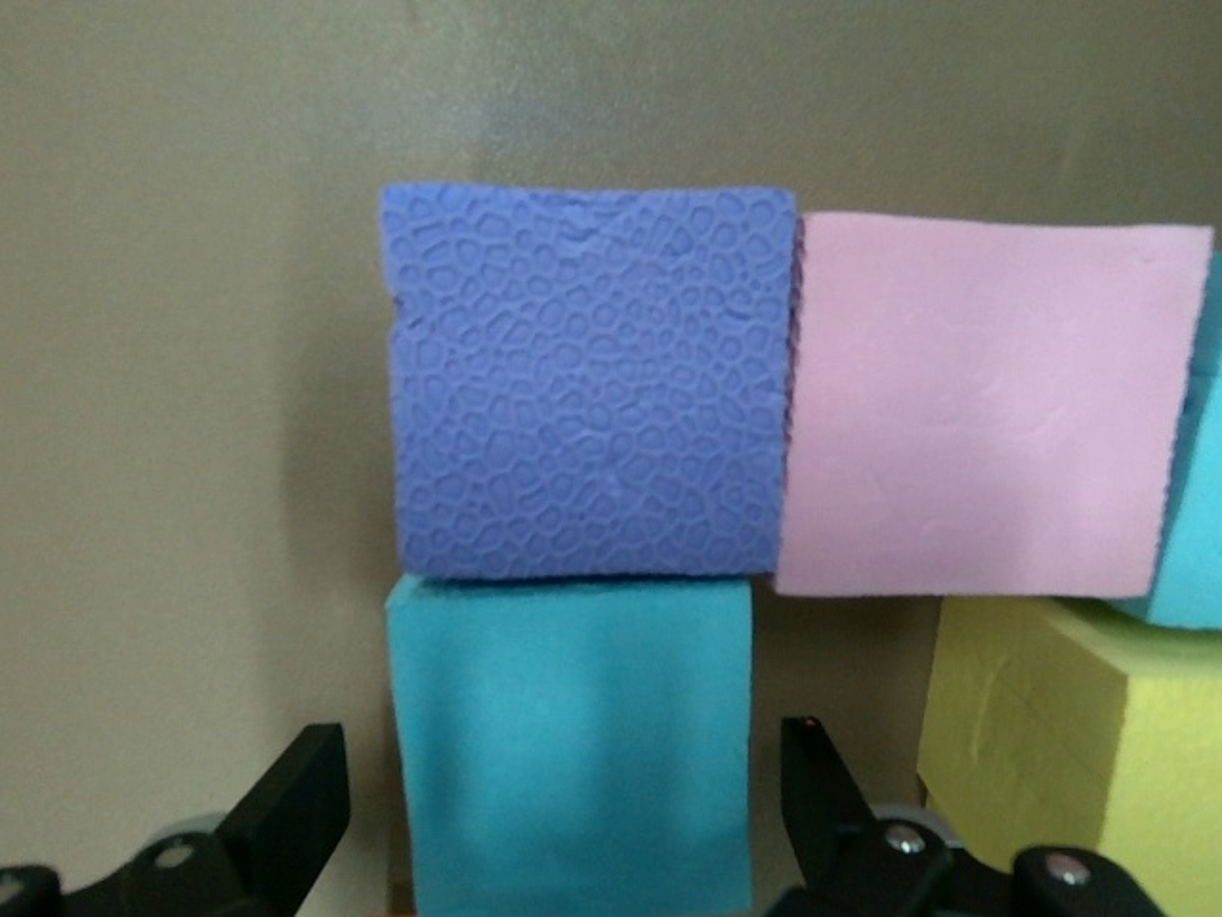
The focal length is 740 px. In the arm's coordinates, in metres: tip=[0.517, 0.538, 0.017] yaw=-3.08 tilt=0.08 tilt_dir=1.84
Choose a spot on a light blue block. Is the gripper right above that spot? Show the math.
Light blue block: pixel (568, 738)
Going straight down, the gripper lands at: (566, 730)
Offset right in the image ~ 0.001 m
Offset up in the image ~ 0.021 m
Image right, in the arm's axes = (cos(yaw), sin(yaw)) = (cos(-3.08), sin(-3.08)) = (-0.998, -0.062)
Image up, in the arm's axes = (-sin(yaw), cos(yaw)) = (0.062, -0.998)
Move = offset right * image right + offset up * image up = 0.001 * (-0.998, -0.062) + 0.021 * (0.062, -0.998) = (0.000, -0.021) m
Target = tip + move = (0.517, 0.538) + (0.000, -0.021) = (0.517, 0.517) m
Distance to move = sqrt(0.000**2 + (-0.021)**2) = 0.021 m
Lined up (within 0.02 m)? 0.021 >= 0.02, so no
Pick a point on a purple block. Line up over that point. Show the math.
Purple block: pixel (589, 379)
Going straight down, the gripper lands at: (566, 730)
Offset right in the image ~ 0.006 m
Offset up in the image ~ 0.081 m
Image right, in the arm's axes = (cos(yaw), sin(yaw)) = (cos(-3.08), sin(-3.08)) = (-0.998, -0.062)
Image up, in the arm's axes = (-sin(yaw), cos(yaw)) = (0.062, -0.998)
Move = offset right * image right + offset up * image up = 0.006 * (-0.998, -0.062) + 0.081 * (0.062, -0.998) = (-0.001, -0.081) m
Target = tip + move = (0.517, 0.538) + (-0.001, -0.081) = (0.516, 0.457) m
Distance to move = sqrt((-0.001)**2 + (-0.081)**2) = 0.081 m
Already lined up (within 0.02 m)? 0.081 >= 0.02, so no
